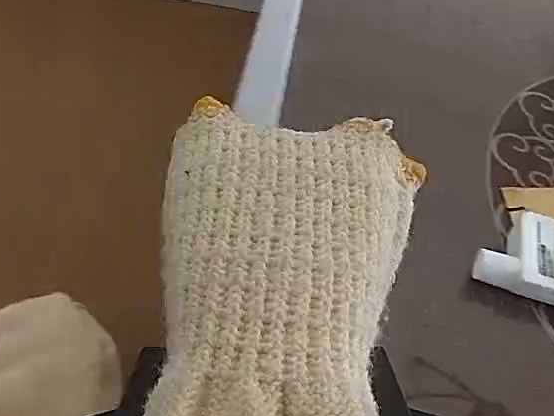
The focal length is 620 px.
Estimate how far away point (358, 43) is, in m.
0.426
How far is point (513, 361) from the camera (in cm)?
28.0
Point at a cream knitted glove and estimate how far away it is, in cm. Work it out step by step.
Pixel: (272, 316)
Endpoints: (147, 400), (378, 413)
Apparent size = sqrt((378 - 147)**2 + (413 - 400)**2) = 231 px
True size ~ 3.7 cm
Distance from the camera = focal length * true size / apparent size = 620 * 3.7 / 231 = 9.9 cm
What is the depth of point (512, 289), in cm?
30.1
